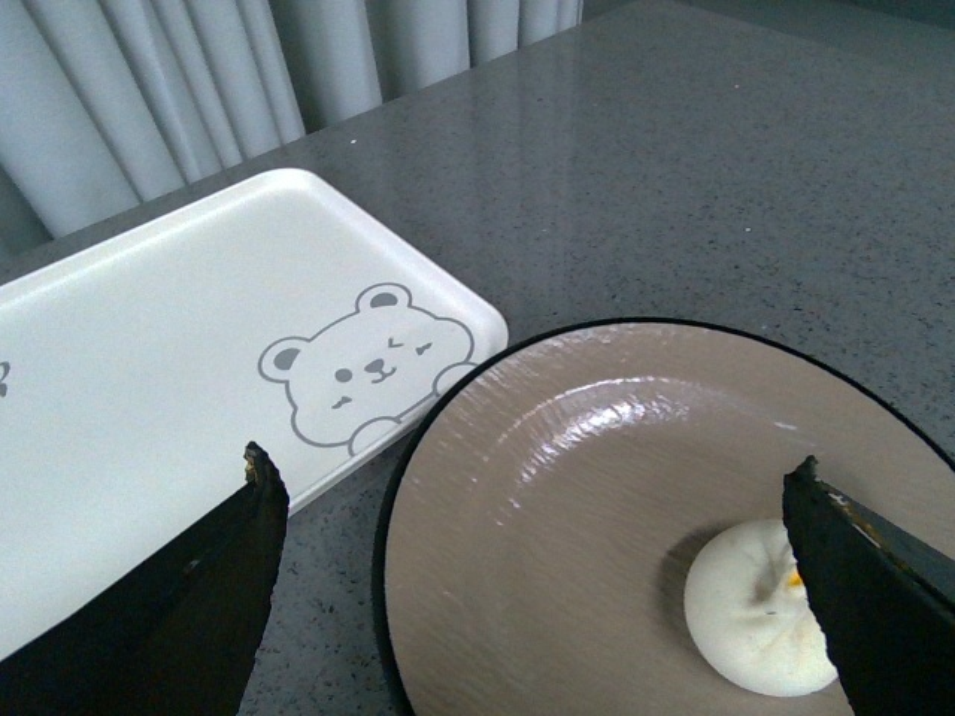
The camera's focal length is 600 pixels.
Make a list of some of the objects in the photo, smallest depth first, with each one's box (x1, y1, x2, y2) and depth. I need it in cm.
1. brown plate: [376, 321, 955, 716], 24.5 cm
2. white bear tray: [0, 169, 507, 659], 35.0 cm
3. grey curtain: [0, 0, 582, 260], 41.9 cm

